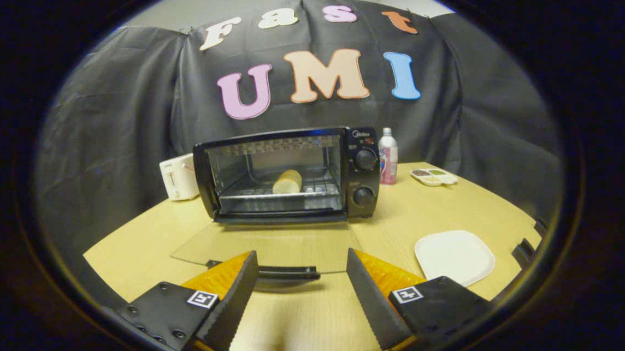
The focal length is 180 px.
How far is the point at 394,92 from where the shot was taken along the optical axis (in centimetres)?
69.9

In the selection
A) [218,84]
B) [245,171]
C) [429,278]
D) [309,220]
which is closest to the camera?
[429,278]

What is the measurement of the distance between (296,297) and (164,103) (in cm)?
116.1

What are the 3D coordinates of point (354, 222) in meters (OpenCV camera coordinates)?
(0.088, 0.111, 0.348)

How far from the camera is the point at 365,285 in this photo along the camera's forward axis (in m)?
0.089

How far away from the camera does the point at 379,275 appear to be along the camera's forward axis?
0.304 ft

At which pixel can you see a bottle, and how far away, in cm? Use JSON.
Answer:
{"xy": [388, 155], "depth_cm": 53.0}

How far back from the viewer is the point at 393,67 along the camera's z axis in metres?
0.647

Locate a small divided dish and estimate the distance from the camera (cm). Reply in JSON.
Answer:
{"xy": [434, 176], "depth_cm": 53.6}

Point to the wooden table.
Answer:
[304,318]

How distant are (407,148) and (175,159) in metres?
0.991

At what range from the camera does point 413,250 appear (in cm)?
23.7

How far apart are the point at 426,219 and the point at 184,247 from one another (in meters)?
0.512

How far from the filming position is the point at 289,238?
30.5cm

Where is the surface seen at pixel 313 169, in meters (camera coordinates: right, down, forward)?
(0.003, -0.020, 0.525)

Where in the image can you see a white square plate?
[454, 256]

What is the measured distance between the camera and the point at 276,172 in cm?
52.5

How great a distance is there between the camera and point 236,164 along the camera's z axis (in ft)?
1.377

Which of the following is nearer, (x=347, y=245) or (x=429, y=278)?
(x=429, y=278)

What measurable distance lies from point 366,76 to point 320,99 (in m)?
0.261

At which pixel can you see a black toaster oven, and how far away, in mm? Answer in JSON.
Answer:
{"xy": [356, 171], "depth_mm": 304}

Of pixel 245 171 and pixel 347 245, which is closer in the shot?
pixel 347 245

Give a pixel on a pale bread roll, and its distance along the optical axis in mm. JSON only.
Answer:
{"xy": [288, 182], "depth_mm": 326}
